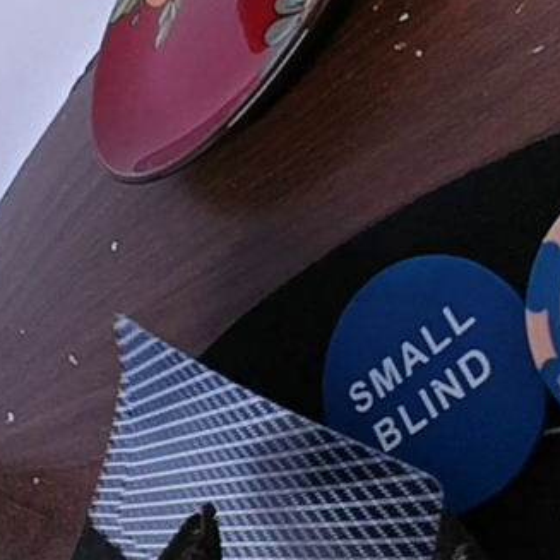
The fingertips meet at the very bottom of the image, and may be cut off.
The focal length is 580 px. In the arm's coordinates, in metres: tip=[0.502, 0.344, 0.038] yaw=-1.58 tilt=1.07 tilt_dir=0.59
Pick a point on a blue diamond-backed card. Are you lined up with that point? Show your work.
Blue diamond-backed card: pixel (327, 523)
Where the gripper would land if lowered straight down: (357, 534)
Error right in the image: about -0.007 m
Error up in the image: about 0.002 m
Image right, in the arm's axes = (cos(yaw), sin(yaw)) = (cos(-1.58), sin(-1.58)) = (-0.009, -1.000)
Image up, in the arm's axes = (-sin(yaw), cos(yaw)) = (1.000, -0.009)
Move = error right * image right + error up * image up = -0.007 * (-0.009, -1.000) + 0.002 * (1.000, -0.009) = (0.002, 0.007) m
Goal = tip + move = (0.502, 0.344) + (0.002, 0.007) = (0.504, 0.351) m
Distance to move = sqrt(0.002^2 + 0.007^2) = 0.007 m
Lined up (within 0.02 m)? 0.007 < 0.02, so yes
